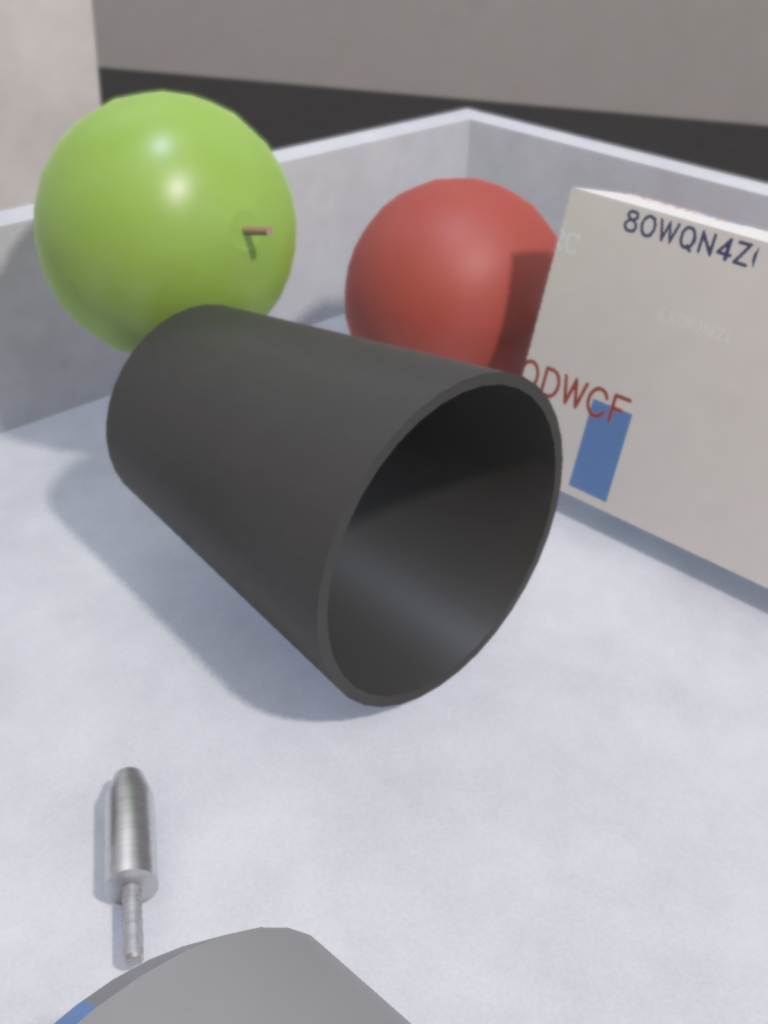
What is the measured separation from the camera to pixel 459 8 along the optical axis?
11.420 feet

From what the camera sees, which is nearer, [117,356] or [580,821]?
[580,821]

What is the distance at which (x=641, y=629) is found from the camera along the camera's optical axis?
12.98 inches

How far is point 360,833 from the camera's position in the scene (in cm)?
26.2

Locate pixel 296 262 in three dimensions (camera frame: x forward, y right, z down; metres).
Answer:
(0.485, -0.036, -0.102)

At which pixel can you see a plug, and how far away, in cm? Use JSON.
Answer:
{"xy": [130, 854], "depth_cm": 24.1}

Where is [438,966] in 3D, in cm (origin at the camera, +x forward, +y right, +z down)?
(23.4, 1.1, 9.0)

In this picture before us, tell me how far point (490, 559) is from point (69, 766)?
121 mm

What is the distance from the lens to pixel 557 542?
0.366m

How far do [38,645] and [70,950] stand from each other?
100mm

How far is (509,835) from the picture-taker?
0.263m

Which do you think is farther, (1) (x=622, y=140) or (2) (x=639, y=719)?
(1) (x=622, y=140)

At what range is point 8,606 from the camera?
1.079 feet

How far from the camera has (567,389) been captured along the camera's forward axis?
368 mm

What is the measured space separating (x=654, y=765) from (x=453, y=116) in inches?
13.56

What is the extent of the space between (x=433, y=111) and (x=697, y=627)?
334.9 cm

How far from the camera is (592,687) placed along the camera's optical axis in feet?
1.010

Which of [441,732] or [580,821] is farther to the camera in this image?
[441,732]
